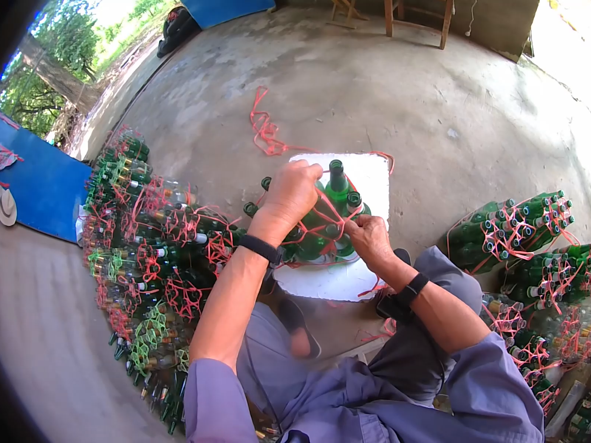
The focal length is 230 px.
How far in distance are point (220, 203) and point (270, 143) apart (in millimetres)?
382

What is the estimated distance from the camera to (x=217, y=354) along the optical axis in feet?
0.82

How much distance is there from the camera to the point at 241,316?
0.29 m

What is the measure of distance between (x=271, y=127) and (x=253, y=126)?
117 mm

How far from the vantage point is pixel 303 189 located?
1.149ft

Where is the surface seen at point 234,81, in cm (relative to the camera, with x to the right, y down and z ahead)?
(-45.8, -98.6, 136.2)

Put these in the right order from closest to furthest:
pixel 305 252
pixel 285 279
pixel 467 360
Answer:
pixel 467 360
pixel 305 252
pixel 285 279

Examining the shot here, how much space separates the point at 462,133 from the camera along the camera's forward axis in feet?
2.62

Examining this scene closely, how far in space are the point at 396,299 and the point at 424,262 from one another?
0.21m

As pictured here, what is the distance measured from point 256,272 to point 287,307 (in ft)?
1.90

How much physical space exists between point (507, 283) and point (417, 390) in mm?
581

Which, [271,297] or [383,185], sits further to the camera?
[271,297]

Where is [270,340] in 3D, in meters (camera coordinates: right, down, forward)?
(-0.063, 0.267, 0.464)

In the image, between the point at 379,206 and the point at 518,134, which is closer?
the point at 379,206

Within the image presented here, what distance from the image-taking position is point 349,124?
987mm

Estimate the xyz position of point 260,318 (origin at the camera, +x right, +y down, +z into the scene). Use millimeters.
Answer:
(-87, 228, 499)

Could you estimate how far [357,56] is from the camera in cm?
110.6

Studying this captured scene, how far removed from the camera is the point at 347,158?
0.70 meters

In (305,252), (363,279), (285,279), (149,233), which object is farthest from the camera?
(149,233)

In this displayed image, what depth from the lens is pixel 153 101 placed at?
1.74m

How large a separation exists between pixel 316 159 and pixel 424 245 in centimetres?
50.6

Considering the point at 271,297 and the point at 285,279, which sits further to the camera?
the point at 271,297

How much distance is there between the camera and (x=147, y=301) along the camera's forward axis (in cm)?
90.3
